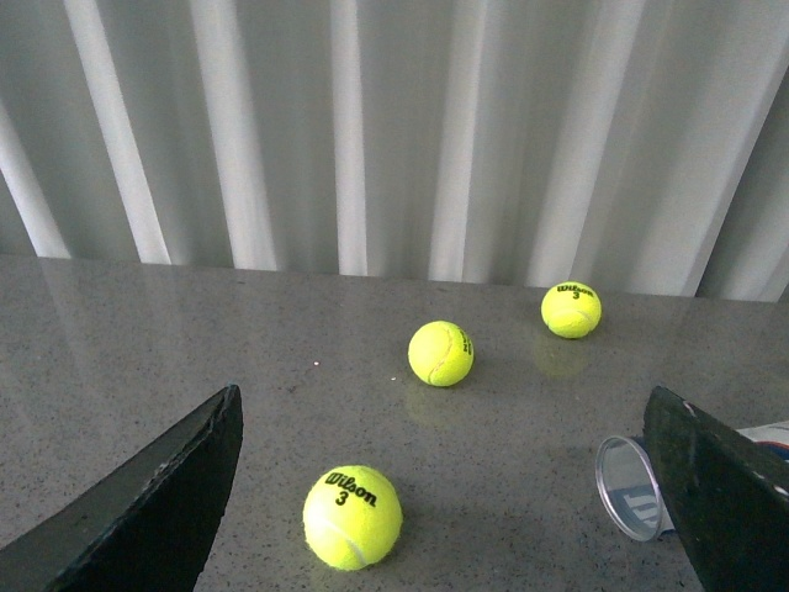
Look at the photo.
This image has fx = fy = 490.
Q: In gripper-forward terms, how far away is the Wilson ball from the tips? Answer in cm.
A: That'd be 13.0 cm.
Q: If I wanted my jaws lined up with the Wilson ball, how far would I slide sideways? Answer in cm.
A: 3.7 cm to the left, more or less.
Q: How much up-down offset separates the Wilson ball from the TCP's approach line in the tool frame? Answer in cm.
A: 21.1 cm down relative to the gripper axis.
